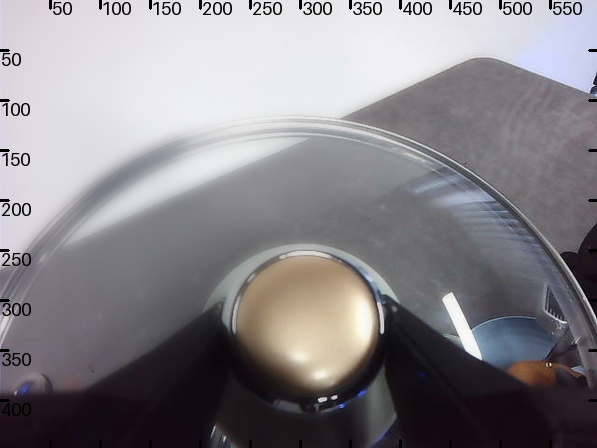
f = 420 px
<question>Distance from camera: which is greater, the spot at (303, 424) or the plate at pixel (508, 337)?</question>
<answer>plate at pixel (508, 337)</answer>
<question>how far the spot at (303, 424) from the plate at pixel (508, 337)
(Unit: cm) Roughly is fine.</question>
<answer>50</answer>
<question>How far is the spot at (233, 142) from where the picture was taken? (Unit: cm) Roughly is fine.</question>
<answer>19</answer>
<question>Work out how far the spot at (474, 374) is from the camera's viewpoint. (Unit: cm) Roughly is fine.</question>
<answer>8</answer>
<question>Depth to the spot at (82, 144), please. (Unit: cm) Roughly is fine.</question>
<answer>67</answer>
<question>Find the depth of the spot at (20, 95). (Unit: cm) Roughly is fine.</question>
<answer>59</answer>
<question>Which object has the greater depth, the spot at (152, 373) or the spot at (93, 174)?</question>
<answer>spot at (93, 174)</answer>
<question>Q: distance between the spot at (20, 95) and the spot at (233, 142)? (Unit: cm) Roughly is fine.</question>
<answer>55</answer>
